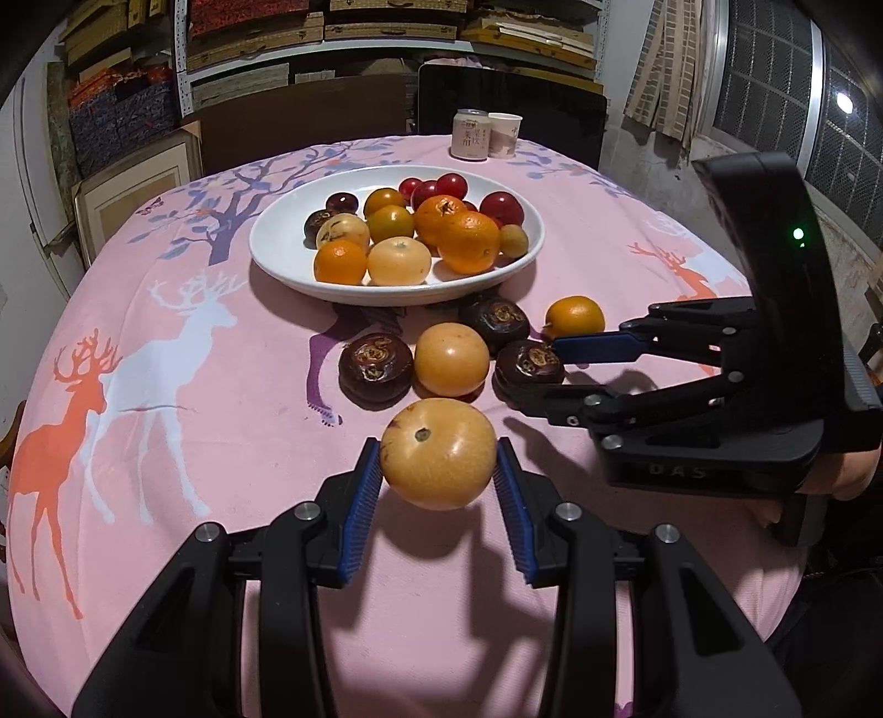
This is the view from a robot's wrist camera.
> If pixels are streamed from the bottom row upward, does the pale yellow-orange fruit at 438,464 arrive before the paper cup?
yes
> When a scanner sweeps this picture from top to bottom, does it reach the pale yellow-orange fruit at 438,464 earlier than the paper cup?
no
